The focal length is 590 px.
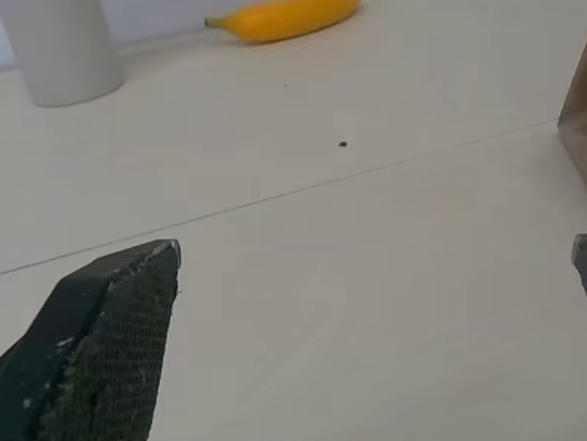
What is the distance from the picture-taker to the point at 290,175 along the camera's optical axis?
331 mm

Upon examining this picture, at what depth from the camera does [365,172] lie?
31.9cm

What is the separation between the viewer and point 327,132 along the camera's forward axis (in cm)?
37.3

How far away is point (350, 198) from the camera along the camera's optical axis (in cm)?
29.8

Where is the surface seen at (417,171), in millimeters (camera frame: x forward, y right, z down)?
(309, 66, -26)

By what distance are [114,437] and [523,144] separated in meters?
0.29

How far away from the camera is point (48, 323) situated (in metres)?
0.07

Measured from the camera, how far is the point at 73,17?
19.15 inches

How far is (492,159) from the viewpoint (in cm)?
30.7

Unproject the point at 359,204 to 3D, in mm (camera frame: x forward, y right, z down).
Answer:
(292, 33, -8)

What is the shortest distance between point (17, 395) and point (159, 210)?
265 mm

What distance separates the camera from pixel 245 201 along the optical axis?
31.4cm

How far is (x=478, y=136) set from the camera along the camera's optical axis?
33.1 centimetres

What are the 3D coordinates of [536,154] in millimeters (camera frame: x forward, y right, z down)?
(303, 128, -35)
